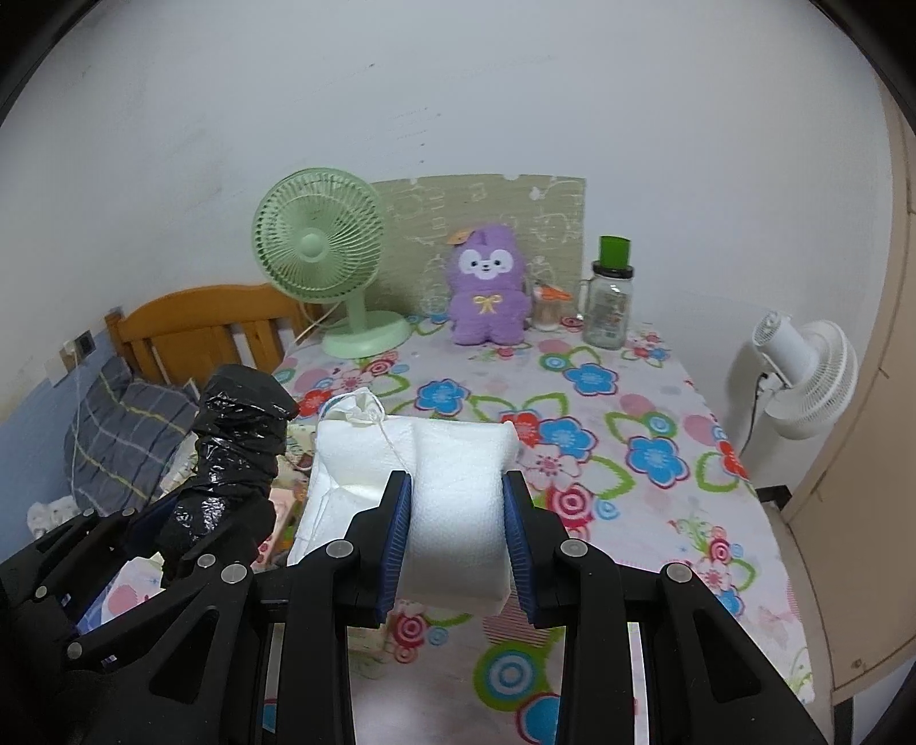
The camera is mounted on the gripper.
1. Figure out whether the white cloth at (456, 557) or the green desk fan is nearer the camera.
the white cloth
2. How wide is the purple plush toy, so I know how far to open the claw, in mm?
about 122 millimetres
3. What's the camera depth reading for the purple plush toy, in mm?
about 563 millimetres
